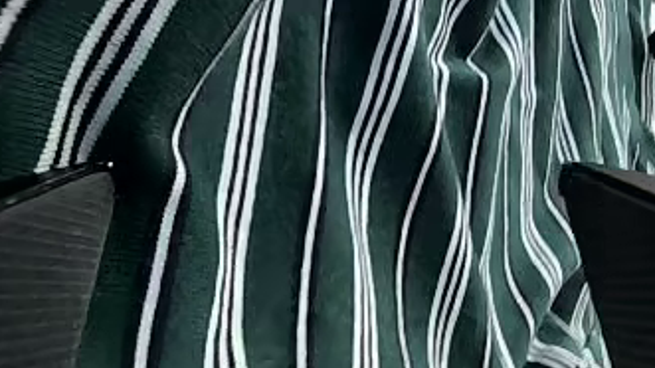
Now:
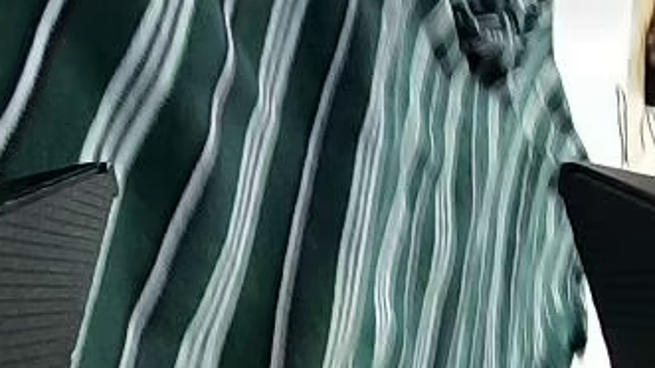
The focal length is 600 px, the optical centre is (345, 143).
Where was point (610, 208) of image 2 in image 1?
on the gripper
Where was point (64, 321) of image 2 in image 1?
on the gripper
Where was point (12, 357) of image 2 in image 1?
on the gripper
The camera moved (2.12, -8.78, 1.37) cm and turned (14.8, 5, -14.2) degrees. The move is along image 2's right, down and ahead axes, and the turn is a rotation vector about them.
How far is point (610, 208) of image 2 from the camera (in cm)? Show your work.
Same point in image 1: it moves with the camera, so can't triangulate
Estimated depth: about 8.2 cm
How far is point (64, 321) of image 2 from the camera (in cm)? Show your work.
Same point in image 1: it moves with the camera, so can't triangulate
Estimated depth: about 8.2 cm
